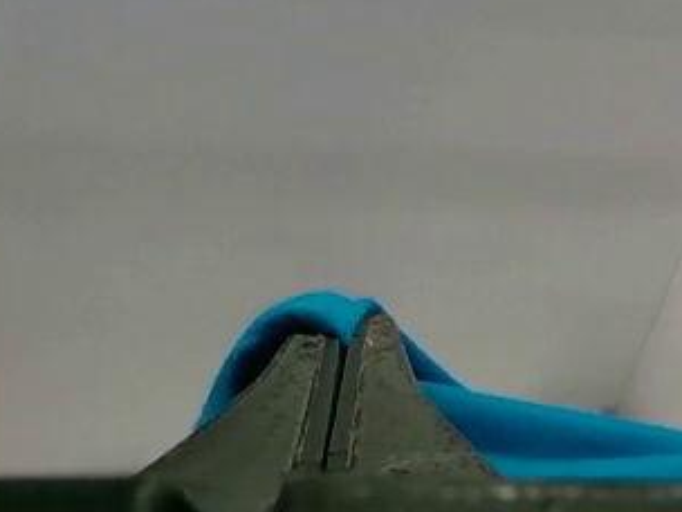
Question: quick check: pixel column 636, row 351 or pixel column 557, row 61 closer to cam?
Answer: Pixel column 557, row 61.

Question: quick check: pixel column 613, row 39 or pixel column 443, row 434 closer to cam?
Answer: Pixel column 443, row 434.

Question: distance from camera to pixel column 81, row 452?
Answer: 34.7 inches.

Question: Pixel column 447, row 160 — depth?
Answer: 34.8 inches.

Question: Is it more than 20 inches from the camera to pixel column 443, row 120?
Answer: Yep.

